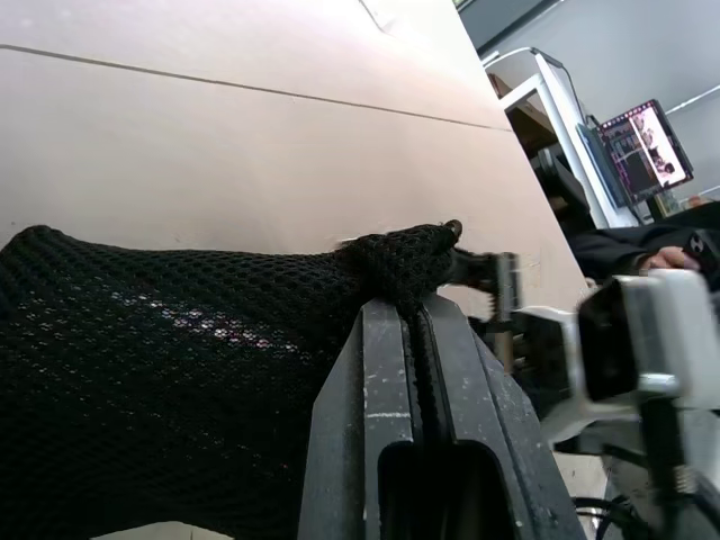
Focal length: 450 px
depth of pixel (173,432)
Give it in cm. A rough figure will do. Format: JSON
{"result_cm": 10}
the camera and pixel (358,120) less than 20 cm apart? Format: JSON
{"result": false}
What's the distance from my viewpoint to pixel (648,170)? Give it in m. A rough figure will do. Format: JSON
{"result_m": 1.51}
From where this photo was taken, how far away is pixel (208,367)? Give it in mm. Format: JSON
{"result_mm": 102}
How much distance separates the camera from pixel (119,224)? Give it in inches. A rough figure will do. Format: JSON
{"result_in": 7}
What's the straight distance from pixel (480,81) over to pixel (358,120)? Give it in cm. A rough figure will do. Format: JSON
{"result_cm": 37}
